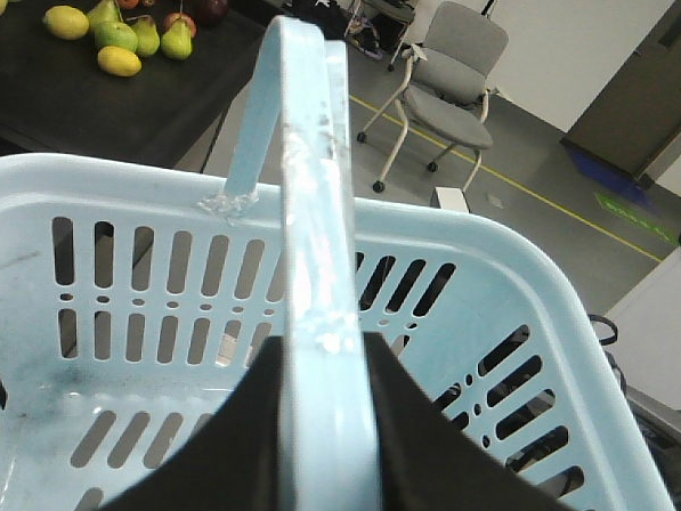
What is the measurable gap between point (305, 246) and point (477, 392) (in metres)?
0.226

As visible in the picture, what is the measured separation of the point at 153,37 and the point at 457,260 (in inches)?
44.05

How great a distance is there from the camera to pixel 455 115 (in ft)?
9.757

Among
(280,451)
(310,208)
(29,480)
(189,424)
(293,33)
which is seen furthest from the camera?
(189,424)

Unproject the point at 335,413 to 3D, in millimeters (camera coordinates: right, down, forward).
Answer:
(-1, 24, 86)

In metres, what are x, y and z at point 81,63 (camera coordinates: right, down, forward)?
(-0.502, -0.373, 1.072)

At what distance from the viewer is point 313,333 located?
0.093 meters

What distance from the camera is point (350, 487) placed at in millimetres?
83

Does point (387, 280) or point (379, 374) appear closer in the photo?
point (379, 374)

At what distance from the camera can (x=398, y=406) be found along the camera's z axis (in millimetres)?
88

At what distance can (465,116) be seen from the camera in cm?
302.1

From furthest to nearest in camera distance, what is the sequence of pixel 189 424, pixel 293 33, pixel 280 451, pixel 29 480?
pixel 189 424, pixel 29 480, pixel 293 33, pixel 280 451

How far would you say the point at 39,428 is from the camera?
0.303 m

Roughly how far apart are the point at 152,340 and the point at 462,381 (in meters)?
0.171

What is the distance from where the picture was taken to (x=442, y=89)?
3.069 meters

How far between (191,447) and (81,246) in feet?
0.687

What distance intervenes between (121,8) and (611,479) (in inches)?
56.54

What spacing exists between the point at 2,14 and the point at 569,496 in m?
1.252

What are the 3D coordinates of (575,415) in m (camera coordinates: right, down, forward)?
(0.096, 0.066, 0.240)

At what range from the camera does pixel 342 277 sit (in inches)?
3.94

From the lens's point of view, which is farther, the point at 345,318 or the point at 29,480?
the point at 29,480

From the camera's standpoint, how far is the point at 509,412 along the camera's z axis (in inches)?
11.40

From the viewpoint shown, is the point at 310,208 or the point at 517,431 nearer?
the point at 310,208
